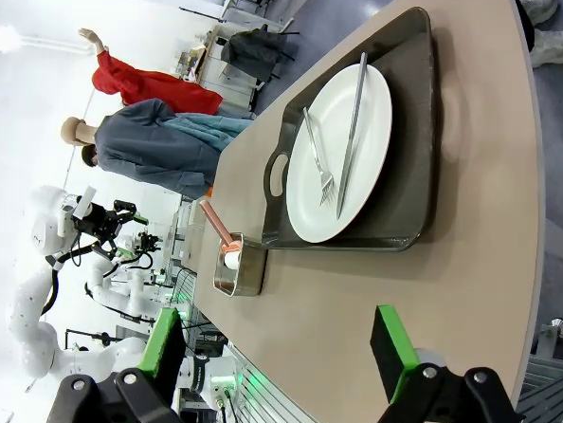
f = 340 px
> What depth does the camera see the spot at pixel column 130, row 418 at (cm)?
That's 9.0 centimeters.
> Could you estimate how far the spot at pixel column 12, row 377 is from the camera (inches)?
133.3 inches or so.
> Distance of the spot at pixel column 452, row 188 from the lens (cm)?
About 29.2 centimeters.
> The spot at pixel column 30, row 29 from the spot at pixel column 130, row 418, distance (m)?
Roughly 5.848 meters.
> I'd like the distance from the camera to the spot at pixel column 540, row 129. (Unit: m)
0.214 meters.
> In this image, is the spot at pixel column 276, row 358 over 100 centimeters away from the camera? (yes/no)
No
